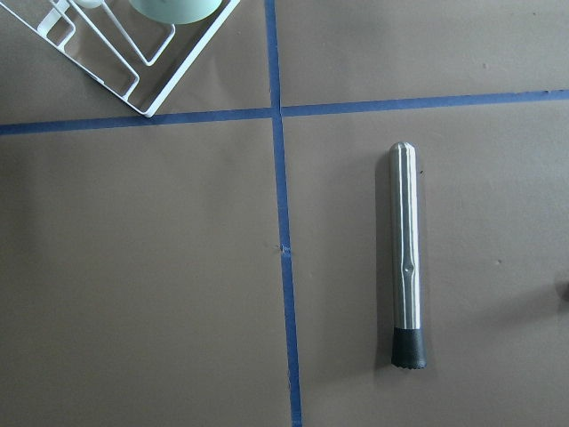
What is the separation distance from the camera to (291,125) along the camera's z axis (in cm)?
40.0

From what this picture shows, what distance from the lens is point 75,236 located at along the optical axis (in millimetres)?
395

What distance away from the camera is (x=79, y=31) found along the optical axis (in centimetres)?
39.4

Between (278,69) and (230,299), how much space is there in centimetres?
22.6

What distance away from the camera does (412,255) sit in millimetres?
382

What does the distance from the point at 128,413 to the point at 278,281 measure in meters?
0.190

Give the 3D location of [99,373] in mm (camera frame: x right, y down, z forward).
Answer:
(-177, 150, 394)

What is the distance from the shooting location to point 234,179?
399 millimetres

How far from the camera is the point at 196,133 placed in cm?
39.9

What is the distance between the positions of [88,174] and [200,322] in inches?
6.99

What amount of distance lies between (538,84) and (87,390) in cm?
52.8

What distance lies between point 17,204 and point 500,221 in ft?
1.527

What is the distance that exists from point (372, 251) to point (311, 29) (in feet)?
0.730

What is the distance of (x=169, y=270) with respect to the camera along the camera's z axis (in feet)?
1.302

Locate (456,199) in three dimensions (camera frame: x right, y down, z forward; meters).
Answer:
(0.167, -0.016, 0.402)

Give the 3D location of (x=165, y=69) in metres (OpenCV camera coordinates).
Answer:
(-0.114, -0.140, 0.396)

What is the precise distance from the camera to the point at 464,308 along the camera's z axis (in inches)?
15.78

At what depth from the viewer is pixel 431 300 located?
15.78 inches
